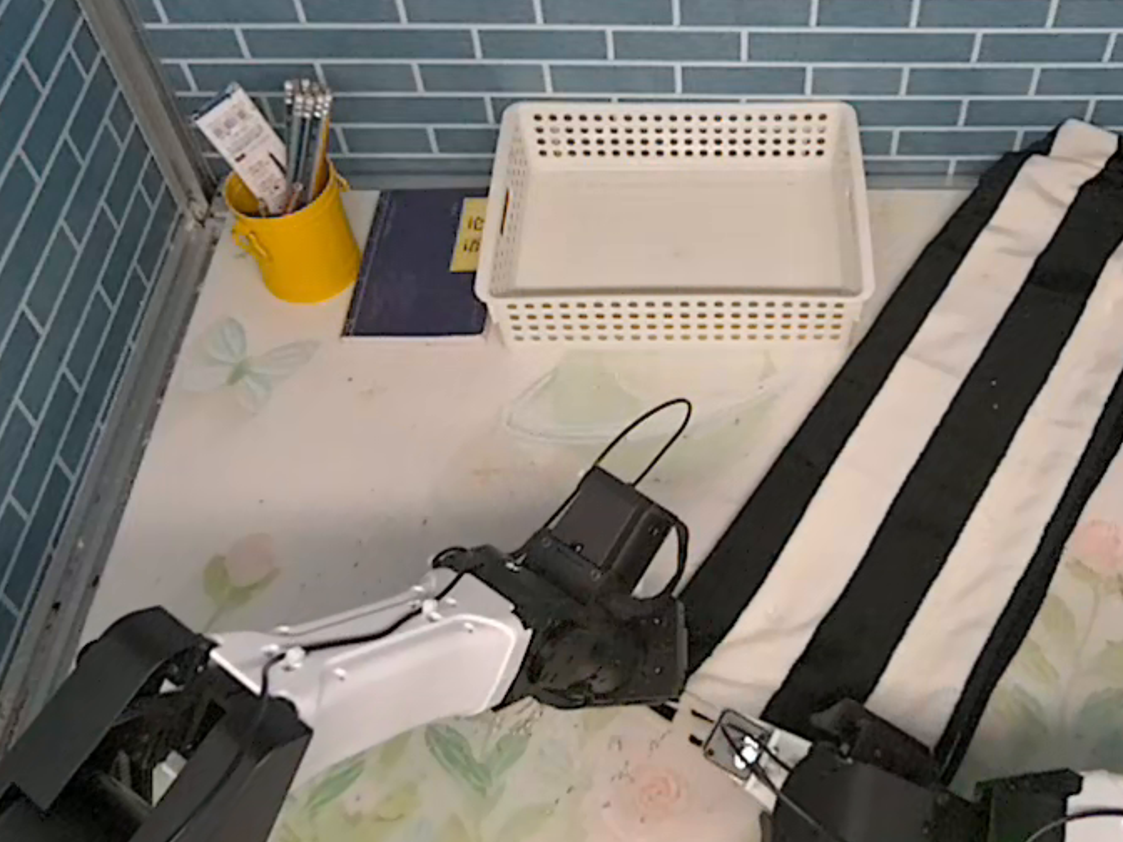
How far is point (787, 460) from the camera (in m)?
1.017
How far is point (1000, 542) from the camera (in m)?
0.966
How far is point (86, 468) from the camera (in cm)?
107.5
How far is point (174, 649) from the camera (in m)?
0.477
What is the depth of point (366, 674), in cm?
52.9
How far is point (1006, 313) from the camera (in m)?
1.119
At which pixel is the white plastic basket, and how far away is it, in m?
(612, 219), 1.200 m
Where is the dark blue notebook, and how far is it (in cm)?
(410, 283), 113.2 cm
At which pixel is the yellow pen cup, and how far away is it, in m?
(309, 251), 1.084 m
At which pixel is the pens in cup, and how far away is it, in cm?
(306, 104), 104.4 cm
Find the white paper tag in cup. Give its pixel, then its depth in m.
(243, 134), 1.058 m
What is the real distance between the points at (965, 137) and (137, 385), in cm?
82.0
